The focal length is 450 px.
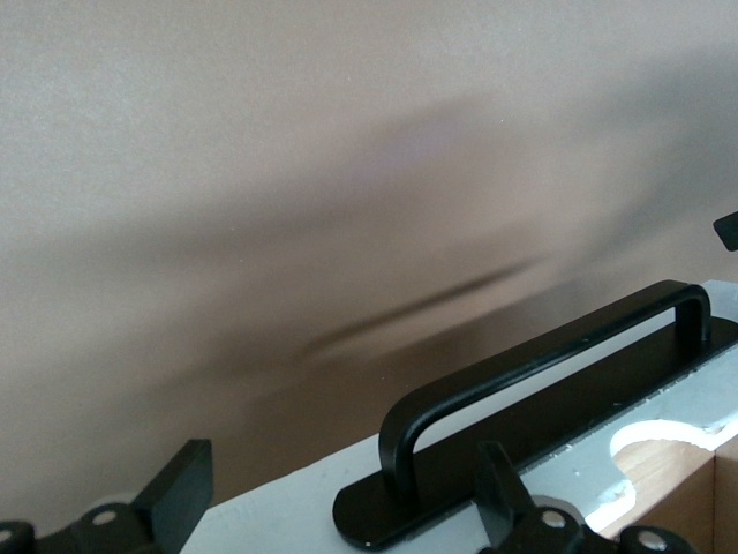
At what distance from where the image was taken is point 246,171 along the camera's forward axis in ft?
0.815

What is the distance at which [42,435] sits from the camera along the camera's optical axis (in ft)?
0.759

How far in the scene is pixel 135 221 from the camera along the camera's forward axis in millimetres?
230

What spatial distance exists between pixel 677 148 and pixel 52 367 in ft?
1.666

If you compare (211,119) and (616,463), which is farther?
(211,119)

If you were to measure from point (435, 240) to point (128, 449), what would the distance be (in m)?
0.229

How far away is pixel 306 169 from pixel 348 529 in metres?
0.190

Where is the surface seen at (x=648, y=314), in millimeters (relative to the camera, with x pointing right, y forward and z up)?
(118, 189, -14)

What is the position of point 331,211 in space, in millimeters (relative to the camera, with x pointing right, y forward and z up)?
(-25, 275, 43)

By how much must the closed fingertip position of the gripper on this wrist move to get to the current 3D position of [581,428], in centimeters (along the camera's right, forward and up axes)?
(9.1, 0.7, 0.6)

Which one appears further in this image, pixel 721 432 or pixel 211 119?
pixel 211 119

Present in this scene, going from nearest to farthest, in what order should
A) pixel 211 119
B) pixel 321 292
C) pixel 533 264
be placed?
1. pixel 211 119
2. pixel 321 292
3. pixel 533 264

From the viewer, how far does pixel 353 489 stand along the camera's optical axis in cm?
16.7

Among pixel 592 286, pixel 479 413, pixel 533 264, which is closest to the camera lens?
pixel 479 413

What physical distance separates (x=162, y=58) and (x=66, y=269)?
0.378 feet

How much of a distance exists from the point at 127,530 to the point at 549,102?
353 millimetres

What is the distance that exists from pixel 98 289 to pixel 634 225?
16.65 inches

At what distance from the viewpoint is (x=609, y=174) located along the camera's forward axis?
376 mm

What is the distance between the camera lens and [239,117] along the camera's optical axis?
241mm

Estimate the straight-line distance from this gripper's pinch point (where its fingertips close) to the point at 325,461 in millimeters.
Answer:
31

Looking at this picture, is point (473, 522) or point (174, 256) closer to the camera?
point (473, 522)

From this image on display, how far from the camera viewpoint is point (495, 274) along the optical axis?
1.129ft

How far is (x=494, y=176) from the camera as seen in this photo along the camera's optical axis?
12.72 inches

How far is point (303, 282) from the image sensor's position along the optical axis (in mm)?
277

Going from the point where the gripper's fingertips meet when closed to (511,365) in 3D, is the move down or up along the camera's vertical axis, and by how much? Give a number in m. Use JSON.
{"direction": "up", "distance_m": 0.030}

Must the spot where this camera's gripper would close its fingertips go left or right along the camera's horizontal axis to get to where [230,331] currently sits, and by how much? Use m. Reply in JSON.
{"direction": "left", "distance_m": 0.074}

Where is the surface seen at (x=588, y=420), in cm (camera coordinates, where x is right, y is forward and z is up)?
(8.5, 17.4, -5.4)
